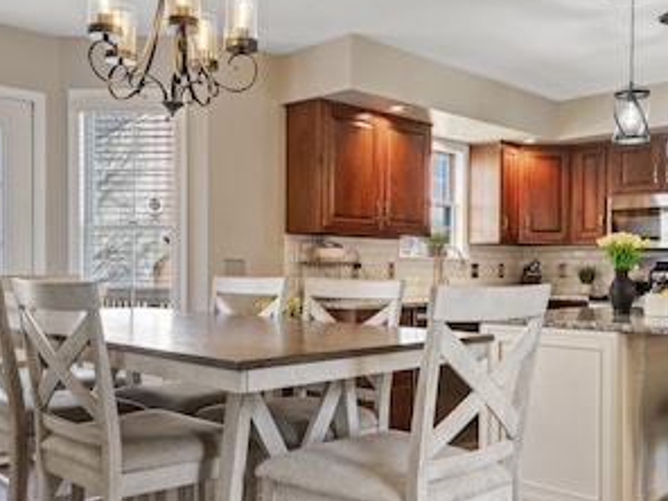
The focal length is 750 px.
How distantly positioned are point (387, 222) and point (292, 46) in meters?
1.30

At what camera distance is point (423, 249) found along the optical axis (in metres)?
5.78

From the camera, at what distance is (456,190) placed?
6.31 m

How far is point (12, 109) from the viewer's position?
4056 mm

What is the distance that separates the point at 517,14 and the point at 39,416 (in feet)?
10.6

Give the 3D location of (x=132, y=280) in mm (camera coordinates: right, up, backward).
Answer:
(-1191, -180, -4301)

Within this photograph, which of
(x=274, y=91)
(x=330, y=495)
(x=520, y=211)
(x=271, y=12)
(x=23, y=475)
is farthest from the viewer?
(x=520, y=211)

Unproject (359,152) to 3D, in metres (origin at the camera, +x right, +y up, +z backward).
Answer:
(0.15, 0.63, -4.84)

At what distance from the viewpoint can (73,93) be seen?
4.23 meters

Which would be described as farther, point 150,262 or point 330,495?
point 150,262

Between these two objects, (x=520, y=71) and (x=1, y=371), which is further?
(x=520, y=71)

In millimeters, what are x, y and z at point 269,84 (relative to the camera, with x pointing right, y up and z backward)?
(-412, 1030, -4667)

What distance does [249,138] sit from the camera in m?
4.52

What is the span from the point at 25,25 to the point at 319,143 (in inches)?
70.5

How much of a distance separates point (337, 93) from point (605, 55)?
1.76 metres

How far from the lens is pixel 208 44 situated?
2.59 m

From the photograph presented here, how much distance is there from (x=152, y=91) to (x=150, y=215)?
2.35 ft

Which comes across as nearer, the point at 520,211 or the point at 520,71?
the point at 520,71

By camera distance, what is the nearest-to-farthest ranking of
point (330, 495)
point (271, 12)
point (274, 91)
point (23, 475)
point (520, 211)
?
1. point (330, 495)
2. point (23, 475)
3. point (271, 12)
4. point (274, 91)
5. point (520, 211)

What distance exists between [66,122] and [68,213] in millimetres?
521

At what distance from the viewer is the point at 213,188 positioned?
4.33 meters

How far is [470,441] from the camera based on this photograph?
4670 mm

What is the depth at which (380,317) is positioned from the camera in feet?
9.84
